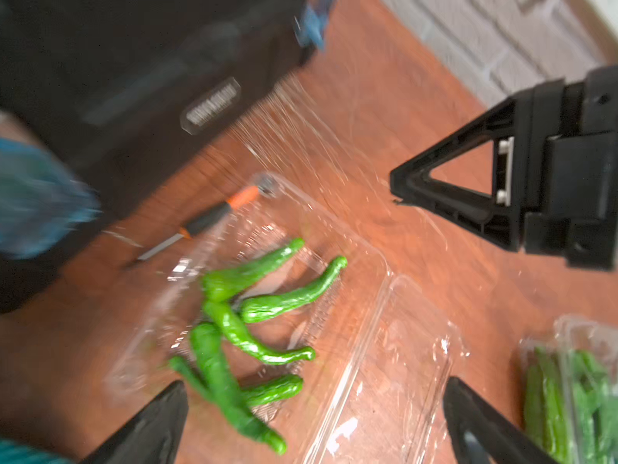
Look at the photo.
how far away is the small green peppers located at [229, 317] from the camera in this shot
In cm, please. 21.1
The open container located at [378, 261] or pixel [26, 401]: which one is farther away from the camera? open container located at [378, 261]
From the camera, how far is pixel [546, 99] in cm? 10.9
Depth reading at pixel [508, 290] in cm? 30.9
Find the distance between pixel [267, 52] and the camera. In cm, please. 20.5
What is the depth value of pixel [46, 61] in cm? 11.1
